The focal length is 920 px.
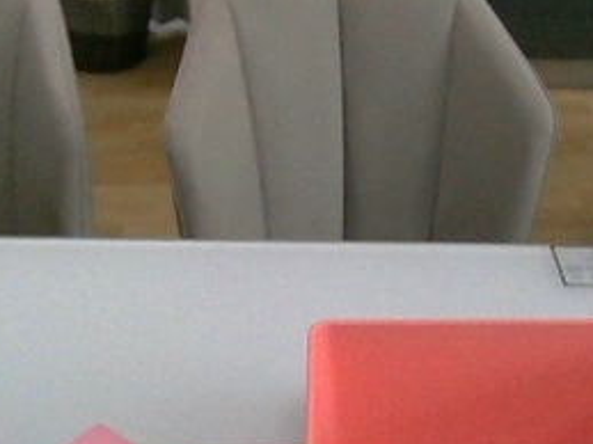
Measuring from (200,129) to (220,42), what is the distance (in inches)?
4.23

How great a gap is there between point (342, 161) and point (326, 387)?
0.594 meters

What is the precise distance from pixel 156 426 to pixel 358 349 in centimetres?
16.9

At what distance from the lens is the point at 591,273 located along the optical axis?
84.3 cm

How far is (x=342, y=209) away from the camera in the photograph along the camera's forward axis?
45.43 inches

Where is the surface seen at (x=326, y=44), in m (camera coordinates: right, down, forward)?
(0.036, -0.204, 1.097)

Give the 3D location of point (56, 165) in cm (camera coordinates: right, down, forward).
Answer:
(-29.3, -6.6, 114.4)

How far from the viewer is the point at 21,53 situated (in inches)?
45.22

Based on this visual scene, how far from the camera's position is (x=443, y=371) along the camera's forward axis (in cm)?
57.3

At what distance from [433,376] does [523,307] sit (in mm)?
247

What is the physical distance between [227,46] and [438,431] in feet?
1.987

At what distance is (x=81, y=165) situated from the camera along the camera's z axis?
1.150 metres

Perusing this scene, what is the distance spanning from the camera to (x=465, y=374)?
57.3cm

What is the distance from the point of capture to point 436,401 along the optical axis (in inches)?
22.94

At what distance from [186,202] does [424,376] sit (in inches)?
20.69

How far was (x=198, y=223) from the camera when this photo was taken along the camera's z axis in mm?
1052

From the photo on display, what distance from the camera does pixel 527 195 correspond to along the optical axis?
3.596 feet

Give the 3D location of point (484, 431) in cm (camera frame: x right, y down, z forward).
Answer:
(12.5, 14.0, 59.4)
